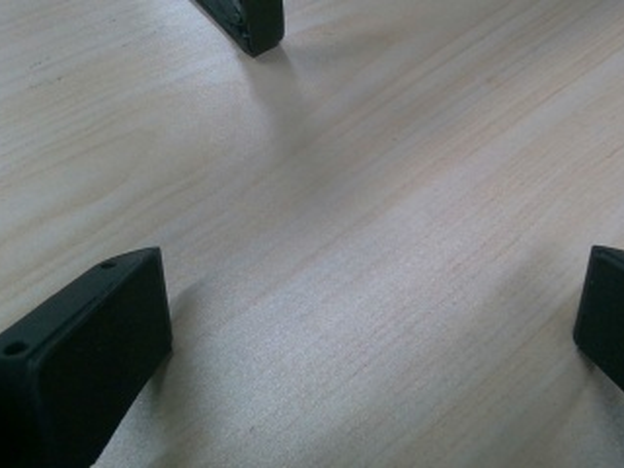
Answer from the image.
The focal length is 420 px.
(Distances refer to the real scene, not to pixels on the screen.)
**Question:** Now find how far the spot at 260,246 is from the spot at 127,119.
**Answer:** About 7.2 centimetres apart.

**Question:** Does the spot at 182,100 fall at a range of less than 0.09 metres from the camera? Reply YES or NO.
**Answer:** NO

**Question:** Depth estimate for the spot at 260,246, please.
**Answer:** Maybe 13.3 centimetres.

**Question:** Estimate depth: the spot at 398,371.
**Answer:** Its depth is about 11.5 centimetres.

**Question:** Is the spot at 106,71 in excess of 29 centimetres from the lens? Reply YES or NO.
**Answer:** NO

